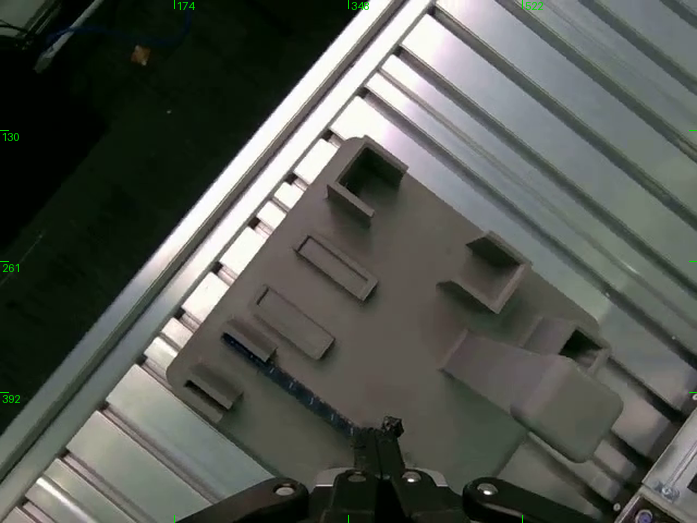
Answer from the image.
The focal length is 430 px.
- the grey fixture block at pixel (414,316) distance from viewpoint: 28.8 cm
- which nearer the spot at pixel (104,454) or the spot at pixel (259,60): The spot at pixel (104,454)
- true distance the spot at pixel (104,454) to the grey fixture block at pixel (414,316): 22.6 cm
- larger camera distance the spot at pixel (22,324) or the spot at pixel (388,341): The spot at pixel (22,324)
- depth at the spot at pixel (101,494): 28.2 cm
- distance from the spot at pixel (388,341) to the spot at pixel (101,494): 21.4 cm
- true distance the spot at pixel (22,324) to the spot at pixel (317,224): 112.7 cm
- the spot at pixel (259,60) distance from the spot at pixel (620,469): 115.1 cm
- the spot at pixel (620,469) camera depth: 29.4 cm
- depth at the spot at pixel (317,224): 29.0 cm
